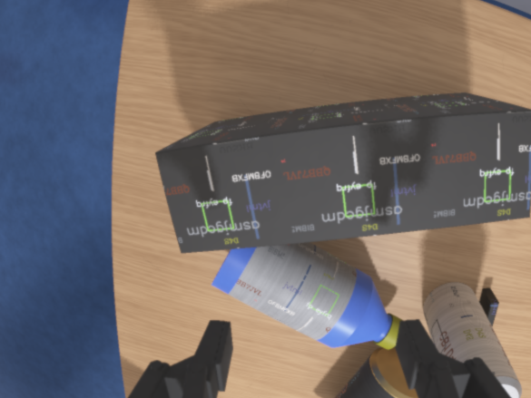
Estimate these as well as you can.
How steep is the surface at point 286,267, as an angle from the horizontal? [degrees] 40 degrees
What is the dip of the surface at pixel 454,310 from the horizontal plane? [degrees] 90 degrees
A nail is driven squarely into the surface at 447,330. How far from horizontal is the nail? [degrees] 0 degrees
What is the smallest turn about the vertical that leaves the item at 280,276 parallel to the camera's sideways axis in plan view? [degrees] 29 degrees
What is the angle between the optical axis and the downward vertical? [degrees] 22 degrees
